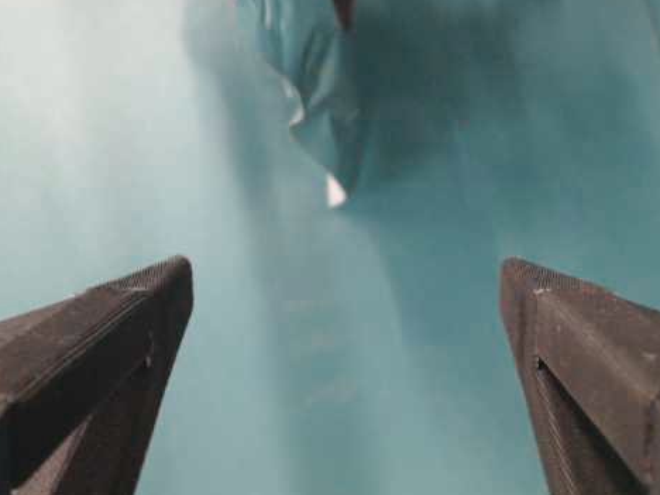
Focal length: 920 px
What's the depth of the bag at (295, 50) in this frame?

9.8 in

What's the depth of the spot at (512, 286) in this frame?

5.6 in

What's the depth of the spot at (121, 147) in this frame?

15.4 in

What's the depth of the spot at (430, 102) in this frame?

14.9 in

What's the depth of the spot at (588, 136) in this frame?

14.5 in

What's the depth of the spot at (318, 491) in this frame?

13.9 in

